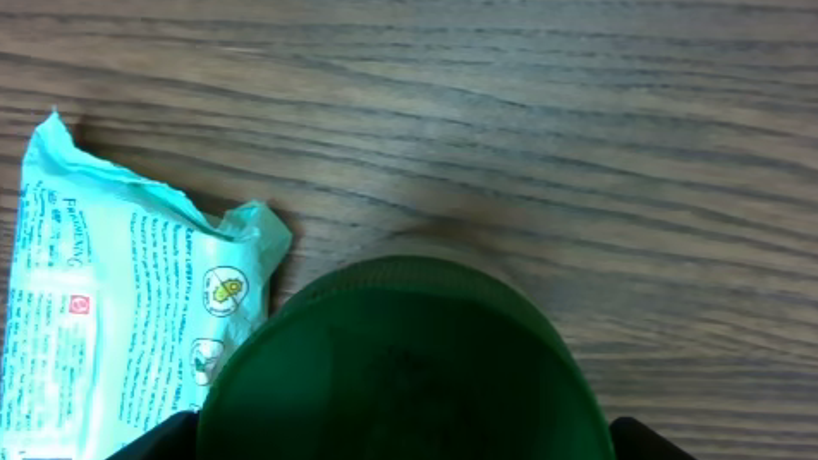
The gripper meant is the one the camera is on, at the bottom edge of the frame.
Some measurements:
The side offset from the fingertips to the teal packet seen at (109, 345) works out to 81 mm to the left.
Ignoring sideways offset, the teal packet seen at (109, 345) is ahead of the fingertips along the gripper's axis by 51 mm.
